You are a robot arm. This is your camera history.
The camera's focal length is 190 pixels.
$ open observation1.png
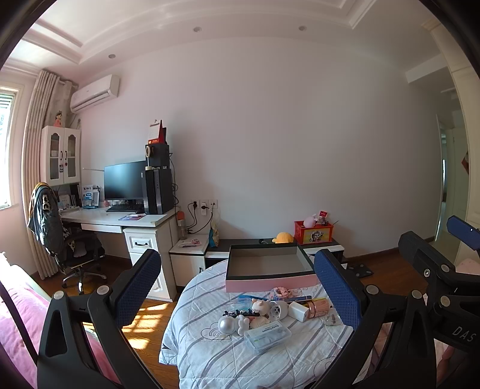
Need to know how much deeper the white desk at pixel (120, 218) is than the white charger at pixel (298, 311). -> Estimated 0.93 m.
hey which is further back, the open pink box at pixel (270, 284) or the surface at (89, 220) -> I think the surface at (89, 220).
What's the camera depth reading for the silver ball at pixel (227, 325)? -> 0.33 m.
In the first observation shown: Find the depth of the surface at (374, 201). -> Its depth is about 1.66 m.
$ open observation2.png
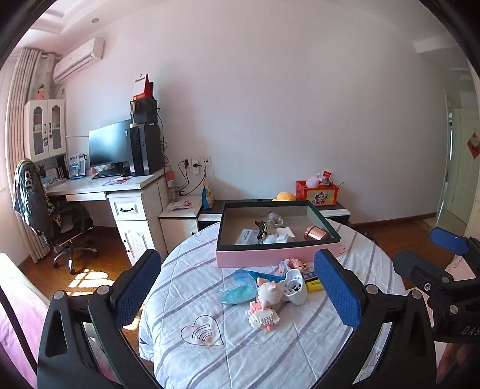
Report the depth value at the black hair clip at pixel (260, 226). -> The black hair clip at pixel (260, 226) sits about 0.46 m away.
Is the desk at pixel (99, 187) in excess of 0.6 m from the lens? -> Yes
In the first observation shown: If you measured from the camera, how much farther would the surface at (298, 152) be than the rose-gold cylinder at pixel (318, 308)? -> Depth difference is 1.28 m.
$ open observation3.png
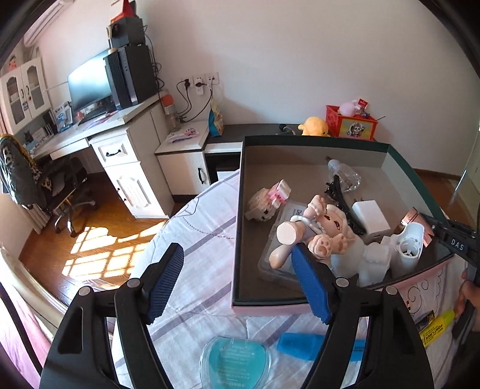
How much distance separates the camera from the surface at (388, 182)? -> About 0.25 m from the camera.
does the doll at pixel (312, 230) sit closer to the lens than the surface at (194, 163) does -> Yes
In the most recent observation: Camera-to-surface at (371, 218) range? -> I'd say 0.18 m.
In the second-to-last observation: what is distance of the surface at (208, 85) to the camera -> It's 1.32 m away.
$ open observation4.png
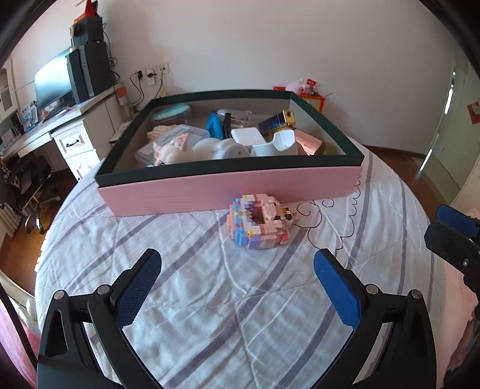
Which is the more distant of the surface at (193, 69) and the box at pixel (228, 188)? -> The surface at (193, 69) is the more distant one.
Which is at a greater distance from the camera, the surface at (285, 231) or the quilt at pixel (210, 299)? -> Probably the surface at (285, 231).
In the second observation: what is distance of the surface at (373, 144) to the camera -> About 1.43 m.
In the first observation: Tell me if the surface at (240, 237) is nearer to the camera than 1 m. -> No
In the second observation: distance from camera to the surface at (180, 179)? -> 1.57 m or so.
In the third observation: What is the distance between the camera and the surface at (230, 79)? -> Its depth is about 1.03 m.
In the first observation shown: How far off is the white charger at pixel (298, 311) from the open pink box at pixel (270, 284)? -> roughly 0.15 m
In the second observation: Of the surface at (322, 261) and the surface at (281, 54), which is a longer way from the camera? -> The surface at (281, 54) is the more distant one.
